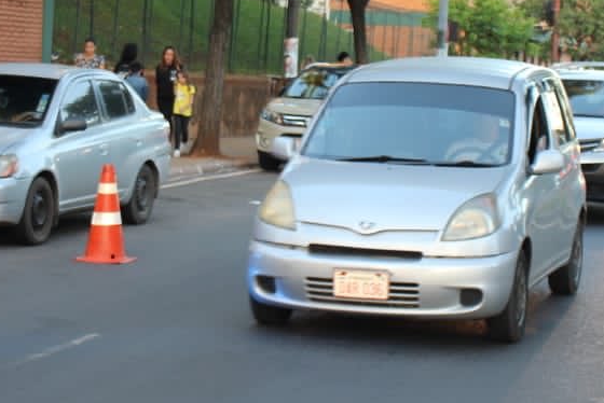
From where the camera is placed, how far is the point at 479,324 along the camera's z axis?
10785mm

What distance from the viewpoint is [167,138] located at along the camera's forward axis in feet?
55.8

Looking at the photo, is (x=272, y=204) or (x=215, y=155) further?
(x=215, y=155)

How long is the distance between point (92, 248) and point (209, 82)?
45.1 feet

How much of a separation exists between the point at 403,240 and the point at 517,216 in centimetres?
90

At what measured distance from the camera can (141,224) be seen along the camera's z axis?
16279 millimetres

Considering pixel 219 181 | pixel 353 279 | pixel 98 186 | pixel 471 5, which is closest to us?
pixel 353 279

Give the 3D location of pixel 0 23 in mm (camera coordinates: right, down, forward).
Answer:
(-4573, -2706, 23820)

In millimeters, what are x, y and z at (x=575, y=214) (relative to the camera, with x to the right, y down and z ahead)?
(2098, 102, 12137)

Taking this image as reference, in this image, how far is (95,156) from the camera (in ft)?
49.0

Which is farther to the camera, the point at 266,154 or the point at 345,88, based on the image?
the point at 266,154

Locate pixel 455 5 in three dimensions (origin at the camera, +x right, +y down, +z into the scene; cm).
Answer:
(484, -616, 4951)

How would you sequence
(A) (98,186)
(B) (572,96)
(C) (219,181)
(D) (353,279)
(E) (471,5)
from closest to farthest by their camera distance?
(D) (353,279) → (A) (98,186) → (B) (572,96) → (C) (219,181) → (E) (471,5)

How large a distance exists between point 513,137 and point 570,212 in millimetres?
1474

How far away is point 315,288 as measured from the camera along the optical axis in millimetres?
9592

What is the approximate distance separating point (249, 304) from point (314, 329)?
615 millimetres

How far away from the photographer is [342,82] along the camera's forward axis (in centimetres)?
1114

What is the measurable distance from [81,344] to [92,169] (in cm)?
557

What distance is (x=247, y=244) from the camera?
1485cm

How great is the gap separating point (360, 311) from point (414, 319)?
985 millimetres

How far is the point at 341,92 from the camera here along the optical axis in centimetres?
1113

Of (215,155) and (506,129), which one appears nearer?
(506,129)

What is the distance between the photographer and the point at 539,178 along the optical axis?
1077 centimetres
